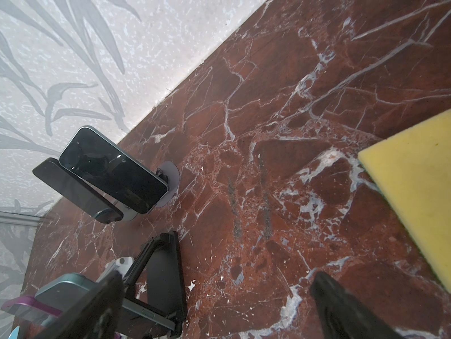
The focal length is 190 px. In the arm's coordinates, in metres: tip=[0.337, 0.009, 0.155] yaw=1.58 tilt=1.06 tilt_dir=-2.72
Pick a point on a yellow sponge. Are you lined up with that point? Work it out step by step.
Yellow sponge: pixel (429, 167)
Going straight down, the gripper lands at: (293, 274)
Error right in the picture ≈ 0.126 m
Error up in the picture ≈ 0.072 m
Picture right, in the arm's axes = (cos(yaw), sin(yaw)) = (cos(1.58), sin(1.58)) = (-0.009, 1.000)
Picture up, in the arm's axes = (-sin(yaw), cos(yaw)) = (-1.000, -0.009)
Move = error right × picture right + error up × picture up = 0.126 × (-0.009, 1.000) + 0.072 × (-1.000, -0.009) = (-0.073, 0.125) m
New position = tip + move = (0.337, 0.009) + (-0.073, 0.125) = (0.264, 0.134) m
Length of the move = √((-0.073)² + 0.125²) = 0.145 m
Lined up (within 0.02 m)? 0.145 ≥ 0.02, so no
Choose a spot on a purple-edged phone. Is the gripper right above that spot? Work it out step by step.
Purple-edged phone: pixel (25, 307)
Going straight down, the gripper lands at: (293, 274)
Error right in the picture ≈ -0.280 m
Error up in the picture ≈ -0.032 m
Picture right, in the arm's axes = (cos(yaw), sin(yaw)) = (cos(1.58), sin(1.58)) = (-0.009, 1.000)
Picture up, in the arm's axes = (-sin(yaw), cos(yaw)) = (-1.000, -0.009)
Move = error right × picture right + error up × picture up = -0.280 × (-0.009, 1.000) + (-0.032) × (-1.000, -0.009) = (0.035, -0.280) m
New position = tip + move = (0.337, 0.009) + (0.035, -0.280) = (0.372, -0.271) m
Length of the move = √(0.035² + (-0.280)²) = 0.282 m
Lined up (within 0.02 m)? 0.282 ≥ 0.02, so no
